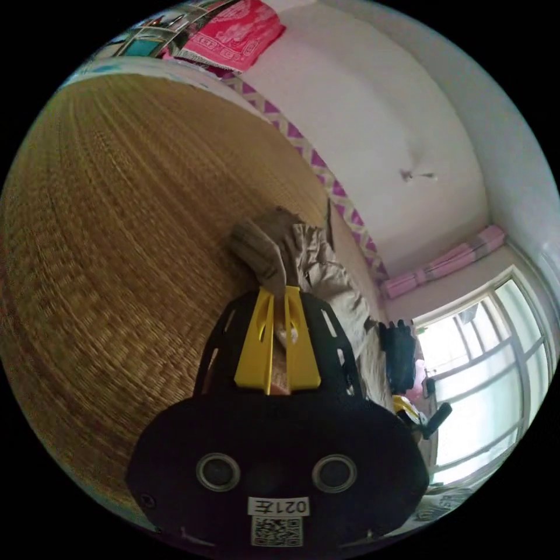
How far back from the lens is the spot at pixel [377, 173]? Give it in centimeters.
About 148 centimetres.
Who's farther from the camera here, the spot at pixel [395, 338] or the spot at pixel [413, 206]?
The spot at pixel [413, 206].
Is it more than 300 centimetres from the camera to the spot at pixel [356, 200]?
No.
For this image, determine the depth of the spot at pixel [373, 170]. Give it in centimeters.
About 148 centimetres.
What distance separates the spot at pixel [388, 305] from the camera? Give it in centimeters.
About 207 centimetres.
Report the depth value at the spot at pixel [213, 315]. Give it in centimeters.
About 18 centimetres.
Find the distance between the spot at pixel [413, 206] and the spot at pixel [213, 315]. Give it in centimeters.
About 248 centimetres.
